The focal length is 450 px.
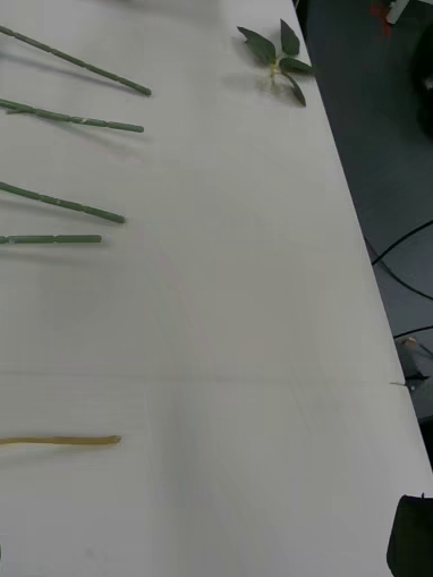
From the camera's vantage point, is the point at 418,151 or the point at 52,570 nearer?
the point at 52,570

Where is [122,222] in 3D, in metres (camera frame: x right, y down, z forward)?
(-0.073, -0.051, 0.344)

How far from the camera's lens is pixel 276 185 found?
415mm

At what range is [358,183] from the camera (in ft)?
5.688

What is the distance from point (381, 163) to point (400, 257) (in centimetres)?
46.5

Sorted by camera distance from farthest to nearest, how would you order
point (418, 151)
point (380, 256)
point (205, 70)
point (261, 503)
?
point (418, 151), point (380, 256), point (205, 70), point (261, 503)

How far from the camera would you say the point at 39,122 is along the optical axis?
1.216 feet

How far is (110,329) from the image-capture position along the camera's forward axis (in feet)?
0.977

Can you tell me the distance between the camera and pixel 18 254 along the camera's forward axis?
1.001ft

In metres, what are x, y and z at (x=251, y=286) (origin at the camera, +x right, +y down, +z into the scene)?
(0.027, -0.002, 0.350)

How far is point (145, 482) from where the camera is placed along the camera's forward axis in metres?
0.257

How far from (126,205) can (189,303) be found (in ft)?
0.319

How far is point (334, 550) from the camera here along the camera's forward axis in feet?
0.884

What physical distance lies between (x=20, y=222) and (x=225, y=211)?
0.537 ft

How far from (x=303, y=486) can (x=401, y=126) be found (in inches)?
81.86

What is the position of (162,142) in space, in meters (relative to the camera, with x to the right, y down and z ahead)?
(-0.049, -0.133, 0.401)

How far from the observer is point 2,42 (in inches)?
16.06

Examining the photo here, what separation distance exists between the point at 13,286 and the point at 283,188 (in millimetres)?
251

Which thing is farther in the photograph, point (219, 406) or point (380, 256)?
point (380, 256)

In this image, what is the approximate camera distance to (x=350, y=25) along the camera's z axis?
7.799 ft

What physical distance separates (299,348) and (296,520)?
0.116 meters

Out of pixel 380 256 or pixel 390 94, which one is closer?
pixel 380 256

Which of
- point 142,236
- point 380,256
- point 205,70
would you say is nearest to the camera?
point 142,236
